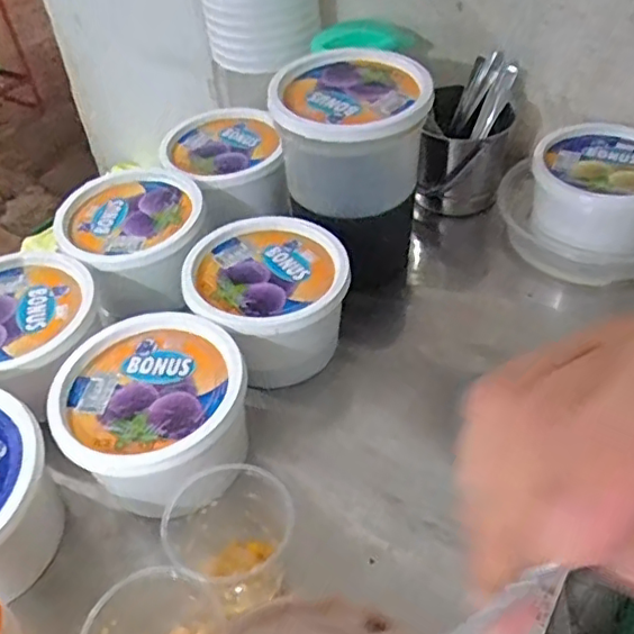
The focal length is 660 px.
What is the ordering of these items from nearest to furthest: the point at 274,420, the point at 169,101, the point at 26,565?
the point at 26,565 < the point at 274,420 < the point at 169,101

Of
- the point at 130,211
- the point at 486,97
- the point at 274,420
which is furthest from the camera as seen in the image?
the point at 486,97

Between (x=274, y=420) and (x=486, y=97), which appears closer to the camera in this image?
(x=274, y=420)

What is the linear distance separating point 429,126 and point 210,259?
336 mm

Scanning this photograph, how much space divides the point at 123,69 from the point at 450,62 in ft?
2.674

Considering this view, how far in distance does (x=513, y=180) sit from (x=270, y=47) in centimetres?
40.7

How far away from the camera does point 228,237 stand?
2.468 feet

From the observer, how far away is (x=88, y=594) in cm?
59.3

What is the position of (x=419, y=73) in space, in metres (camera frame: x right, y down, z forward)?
(0.115, -0.272, 0.733)

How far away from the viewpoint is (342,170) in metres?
0.687

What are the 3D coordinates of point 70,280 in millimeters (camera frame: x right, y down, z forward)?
(-269, -40, 718)

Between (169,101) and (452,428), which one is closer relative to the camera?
(452,428)

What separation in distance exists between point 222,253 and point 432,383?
28.0 cm

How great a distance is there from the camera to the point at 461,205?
3.054 feet

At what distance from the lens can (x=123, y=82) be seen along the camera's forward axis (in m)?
1.520

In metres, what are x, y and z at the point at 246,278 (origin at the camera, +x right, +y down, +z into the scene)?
(-0.074, -0.041, 0.696)

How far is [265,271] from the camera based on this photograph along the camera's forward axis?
69.9cm

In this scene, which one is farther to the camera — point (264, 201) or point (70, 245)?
point (264, 201)

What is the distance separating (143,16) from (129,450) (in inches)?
42.49

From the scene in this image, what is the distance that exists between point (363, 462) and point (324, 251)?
0.757 feet

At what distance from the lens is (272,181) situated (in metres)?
0.847

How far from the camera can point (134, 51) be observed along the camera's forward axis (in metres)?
1.420

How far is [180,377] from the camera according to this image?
604mm
